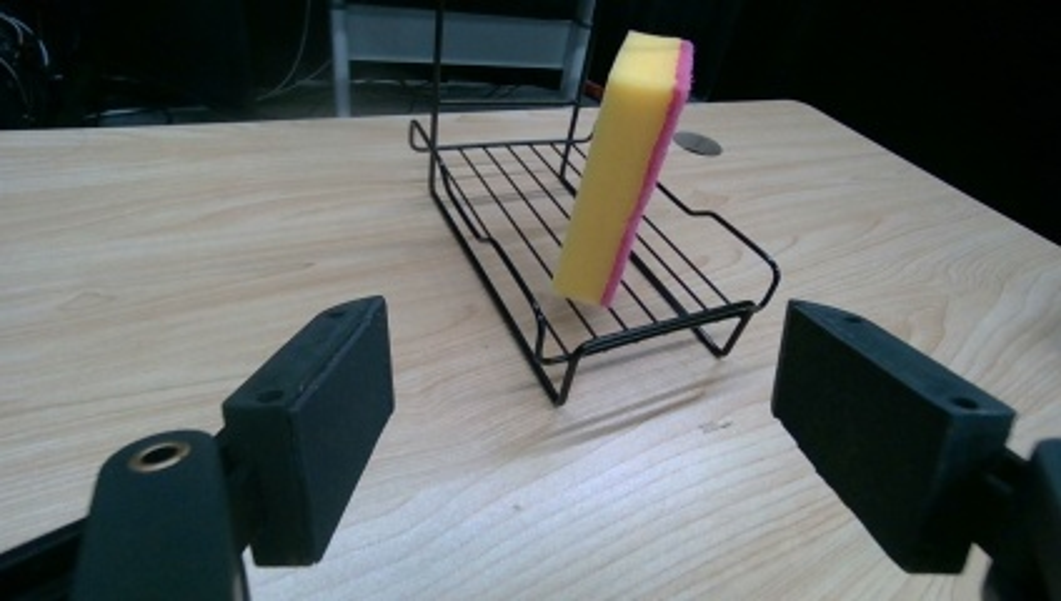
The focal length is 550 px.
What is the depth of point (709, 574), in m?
0.214
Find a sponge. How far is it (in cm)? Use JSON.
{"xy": [649, 78], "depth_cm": 19.8}
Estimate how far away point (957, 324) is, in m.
0.373
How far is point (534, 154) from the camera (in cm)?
44.5
